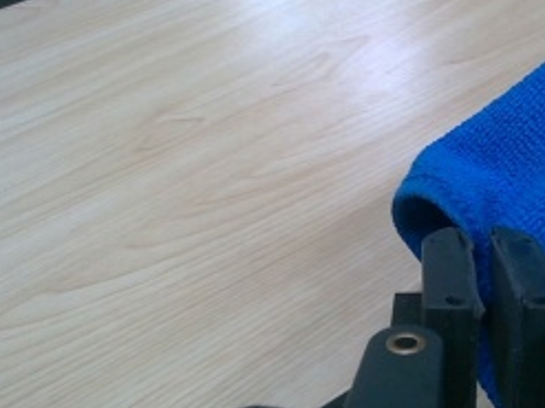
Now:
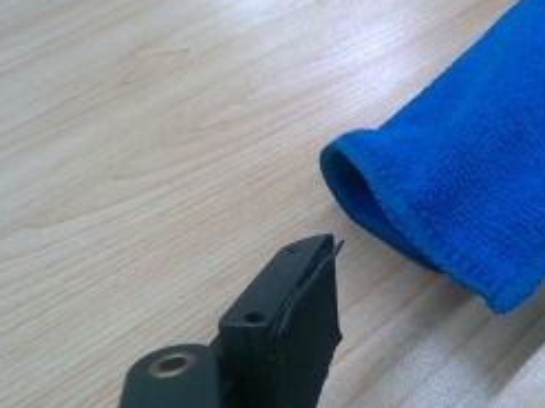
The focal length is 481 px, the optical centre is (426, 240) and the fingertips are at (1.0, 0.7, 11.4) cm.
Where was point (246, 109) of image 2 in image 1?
[253, 184]
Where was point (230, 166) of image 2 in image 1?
[235, 242]
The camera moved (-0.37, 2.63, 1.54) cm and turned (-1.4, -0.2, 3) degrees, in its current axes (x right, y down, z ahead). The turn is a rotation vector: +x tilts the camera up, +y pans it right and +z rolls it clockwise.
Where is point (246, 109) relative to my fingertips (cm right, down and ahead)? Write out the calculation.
Match in image 1: (253, 184)
Lens distortion: small
Corrected for the turn = (253, 184) rotated by (1.4, 0.2, -3) degrees = (251, 181)
Parallax in y = 181 - 109 = 72 px
Pixels from centre = 181 - 240 = -59 px
Depth = (focal length * move down - pixels from centre * move ahead) / parallax = (481 * 2.63 - (-59) * 1.54) / 72 = (1265.03 - (-90.86)) / 72 = 1355.89 / 72 = 18.8 cm
Right of the camera = (x - centre x) * depth / focal length = (246 - 426) * 18.8 / 481 = -7.0 cm
Down from the camera = (y - centre y) * depth / focal length = (109 - 240) * 18.8 / 481 = -5.1 cm
From the fingertips = (right, down, depth) - fingertips = (-7.0, -5.1, 18.8) - (1.0, 0.7, 11.4) = (-8.0, -5.8, 7.4) cm
Between the fingers? no
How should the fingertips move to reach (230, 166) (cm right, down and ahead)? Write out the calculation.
Match in image 1: (235, 242)
Lens distortion: small
Corrected for the turn = (235, 242) rotated by (1.4, 0.2, -3) degrees = (237, 240)
Parallax in y = 240 - 166 = 74 px
Pixels from centre = 240 - 240 = 0 px
Depth = (focal length * move down - pixels from centre * move ahead) / parallax = (481 * 2.63 - 0 * 1.54) / 74 = (1265.03 - 0) / 74 = 1265.03 / 74 = 17.1 cm
Right of the camera = (x - centre x) * depth / focal length = (230 - 426) * 17.1 / 481 = -7.0 cm
Down from the camera = (y - centre y) * depth / focal length = (166 - 240) * 17.1 / 481 = -2.6 cm
From the fingertips = (right, down, depth) - fingertips = (-7.0, -2.6, 17.1) - (1.0, 0.7, 11.4) = (-8.0, -3.3, 5.7) cm
Between the fingers? no
